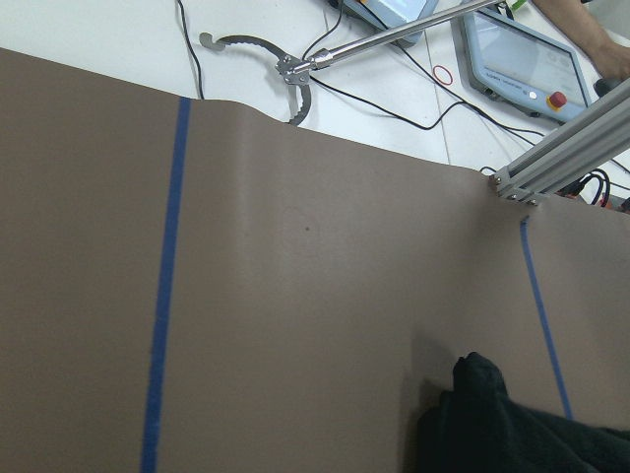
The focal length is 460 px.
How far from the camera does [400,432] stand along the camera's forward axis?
380 mm

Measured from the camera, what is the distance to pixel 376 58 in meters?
0.744

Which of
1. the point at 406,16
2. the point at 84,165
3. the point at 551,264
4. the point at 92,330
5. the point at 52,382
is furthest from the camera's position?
the point at 406,16

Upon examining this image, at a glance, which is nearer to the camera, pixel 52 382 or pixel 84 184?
pixel 52 382

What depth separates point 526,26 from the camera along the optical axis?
1003 millimetres

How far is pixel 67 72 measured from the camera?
0.390m

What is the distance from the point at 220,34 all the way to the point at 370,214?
35.2 centimetres

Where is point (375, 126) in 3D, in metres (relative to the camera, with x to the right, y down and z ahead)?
(0.089, -0.167, 0.678)

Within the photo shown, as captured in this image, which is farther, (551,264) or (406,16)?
(406,16)

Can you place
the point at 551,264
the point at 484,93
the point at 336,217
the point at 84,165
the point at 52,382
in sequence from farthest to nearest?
1. the point at 484,93
2. the point at 551,264
3. the point at 336,217
4. the point at 84,165
5. the point at 52,382

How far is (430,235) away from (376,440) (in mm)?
215

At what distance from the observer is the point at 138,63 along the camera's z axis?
551mm

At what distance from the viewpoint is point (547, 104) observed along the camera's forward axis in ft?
2.763

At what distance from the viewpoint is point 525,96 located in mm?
824

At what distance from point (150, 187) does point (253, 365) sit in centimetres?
16.7

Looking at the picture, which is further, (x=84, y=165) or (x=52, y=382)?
(x=84, y=165)

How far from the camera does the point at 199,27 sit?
24.18 inches

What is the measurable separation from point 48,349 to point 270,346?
155mm

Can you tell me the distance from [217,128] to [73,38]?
250 mm

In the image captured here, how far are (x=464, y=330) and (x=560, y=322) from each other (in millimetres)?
140

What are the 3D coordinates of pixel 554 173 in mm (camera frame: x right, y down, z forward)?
(266, -72, 508)

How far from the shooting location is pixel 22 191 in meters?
0.337

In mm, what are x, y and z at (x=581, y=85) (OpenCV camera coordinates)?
(545, -315, 935)
